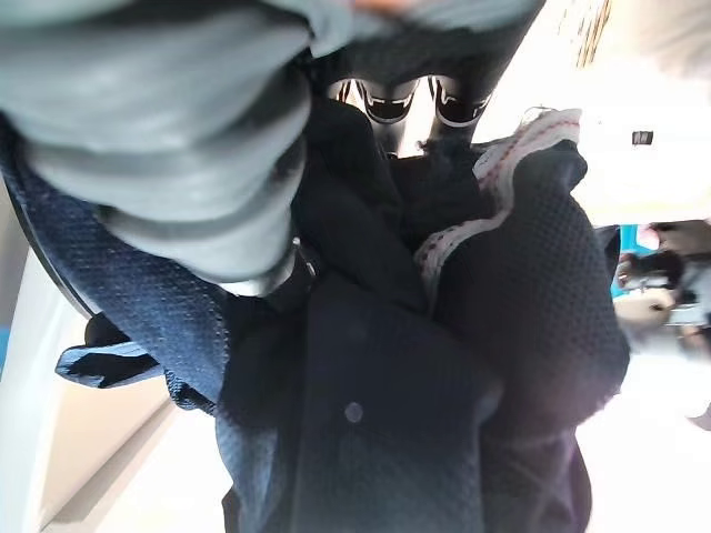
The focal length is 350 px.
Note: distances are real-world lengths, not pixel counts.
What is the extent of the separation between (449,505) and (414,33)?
0.085 meters

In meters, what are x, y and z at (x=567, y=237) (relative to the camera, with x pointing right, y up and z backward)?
(0.044, 0.009, -0.068)

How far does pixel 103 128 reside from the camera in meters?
0.046

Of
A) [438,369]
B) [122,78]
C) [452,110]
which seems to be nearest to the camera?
[122,78]

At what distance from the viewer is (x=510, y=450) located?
0.197 feet

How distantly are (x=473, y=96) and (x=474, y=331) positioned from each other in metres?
0.072

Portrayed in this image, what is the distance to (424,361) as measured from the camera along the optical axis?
0.208 ft

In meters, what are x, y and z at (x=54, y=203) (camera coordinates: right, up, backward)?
(-0.062, 0.017, -0.076)

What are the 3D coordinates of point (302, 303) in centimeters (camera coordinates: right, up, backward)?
(-0.8, -0.4, -7.8)

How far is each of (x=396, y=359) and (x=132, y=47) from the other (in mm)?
58

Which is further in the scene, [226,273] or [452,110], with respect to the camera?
[452,110]

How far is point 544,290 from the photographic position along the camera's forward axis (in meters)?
0.065

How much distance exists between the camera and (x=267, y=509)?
6.4cm

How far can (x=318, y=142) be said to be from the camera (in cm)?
9.1

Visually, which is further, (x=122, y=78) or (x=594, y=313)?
(x=594, y=313)

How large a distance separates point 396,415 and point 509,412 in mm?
20

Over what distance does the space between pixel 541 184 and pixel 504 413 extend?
47mm

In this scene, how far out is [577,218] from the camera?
70mm

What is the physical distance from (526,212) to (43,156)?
0.273 feet

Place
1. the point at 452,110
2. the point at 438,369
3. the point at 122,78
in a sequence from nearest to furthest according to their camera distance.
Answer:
the point at 122,78
the point at 438,369
the point at 452,110

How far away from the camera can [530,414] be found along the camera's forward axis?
6.1cm

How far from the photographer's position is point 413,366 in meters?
0.063

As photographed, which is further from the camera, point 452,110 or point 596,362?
point 452,110
